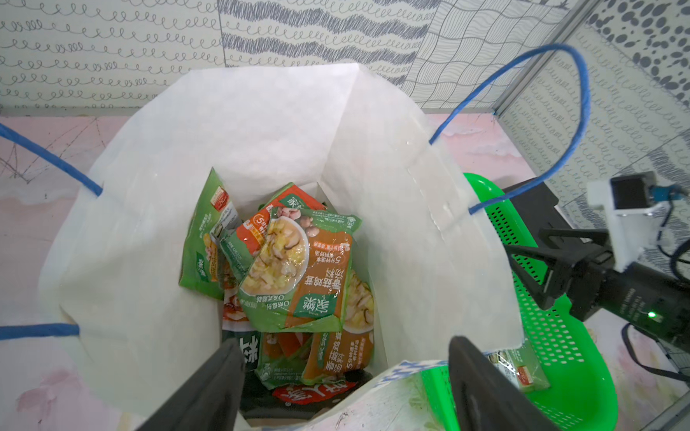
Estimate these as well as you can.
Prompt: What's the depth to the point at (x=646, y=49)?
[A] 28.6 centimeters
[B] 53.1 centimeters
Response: B

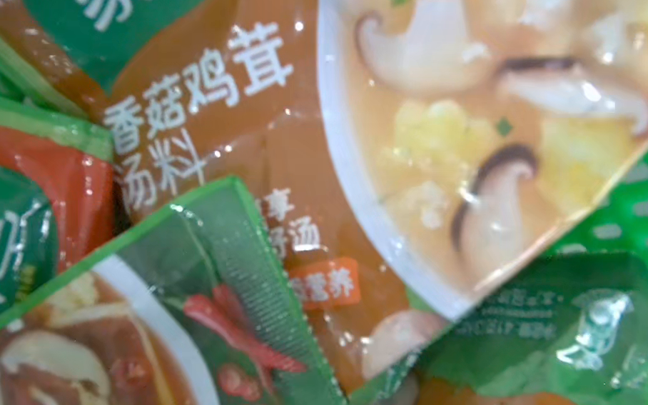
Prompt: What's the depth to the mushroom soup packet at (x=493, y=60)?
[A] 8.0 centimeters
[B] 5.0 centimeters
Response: A

